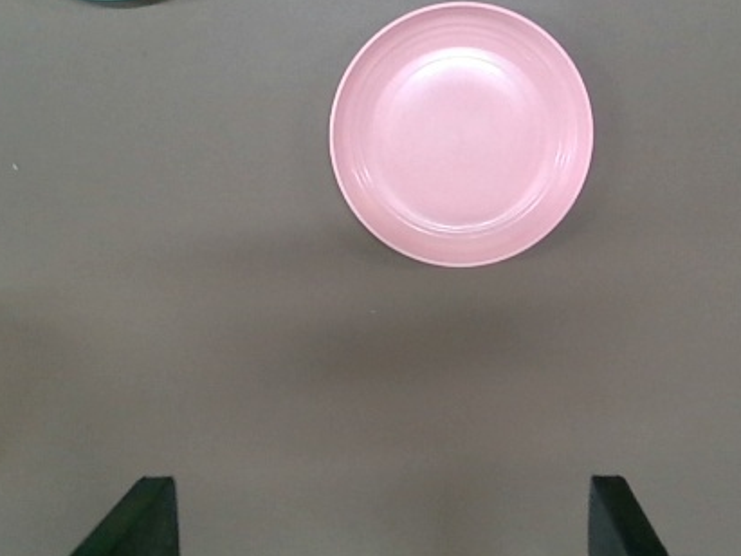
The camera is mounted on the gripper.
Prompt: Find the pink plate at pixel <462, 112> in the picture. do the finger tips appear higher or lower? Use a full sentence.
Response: In the picture, the finger tips appear lower than the pink plate at pixel <462, 112>.

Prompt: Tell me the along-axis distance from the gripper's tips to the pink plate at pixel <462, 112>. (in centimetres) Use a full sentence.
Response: The forward distance from the fingertips along the approach axis to the pink plate at pixel <462, 112> is 38.7 cm.

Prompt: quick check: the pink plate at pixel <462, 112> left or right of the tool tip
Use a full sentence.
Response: With the gripper as reference, the pink plate at pixel <462, 112> sits to the right.

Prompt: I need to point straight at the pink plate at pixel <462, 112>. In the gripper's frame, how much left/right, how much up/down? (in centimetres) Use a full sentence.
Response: Move the gripper 3.5 cm to the right and 11.7 cm up.

